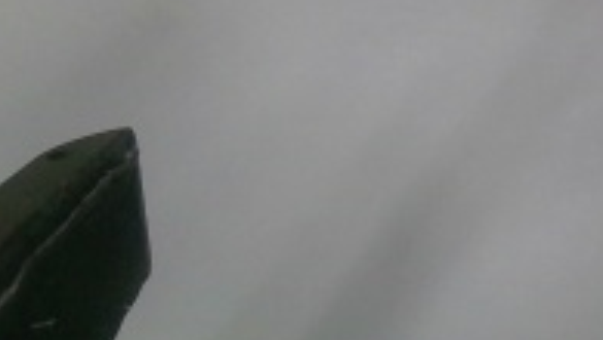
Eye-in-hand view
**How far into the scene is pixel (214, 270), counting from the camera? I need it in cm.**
18.1 centimetres.

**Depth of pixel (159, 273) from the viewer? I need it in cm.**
18.1 centimetres.

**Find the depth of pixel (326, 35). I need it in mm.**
215 millimetres.

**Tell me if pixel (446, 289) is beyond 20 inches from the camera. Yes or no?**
No.

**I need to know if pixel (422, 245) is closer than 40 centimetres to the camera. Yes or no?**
Yes.

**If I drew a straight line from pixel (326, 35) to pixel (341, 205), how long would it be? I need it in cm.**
6.0 centimetres.

